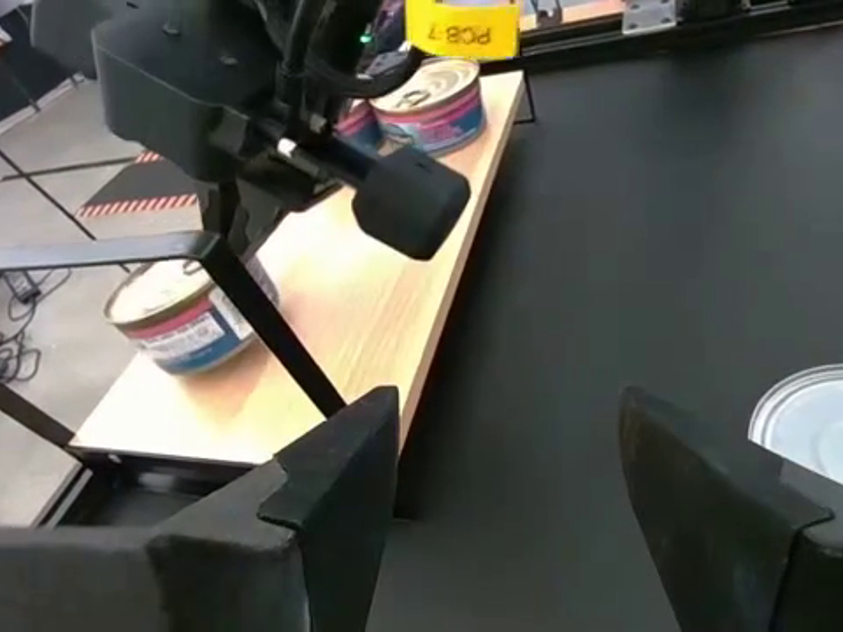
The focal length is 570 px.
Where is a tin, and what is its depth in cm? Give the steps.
Pixel: (432, 113)
Edge pixels: (375, 114), (482, 101)
Apparent span = √((482 − 375)² + (114 − 101)²) = 108 px
True span ≈ 8.1 cm
Distance from the camera = focal length × true span ÷ apparent span = 570 × 8.1 ÷ 108 = 42.8 cm
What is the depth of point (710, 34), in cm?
54.7
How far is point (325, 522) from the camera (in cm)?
6.6
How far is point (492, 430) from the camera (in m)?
0.304
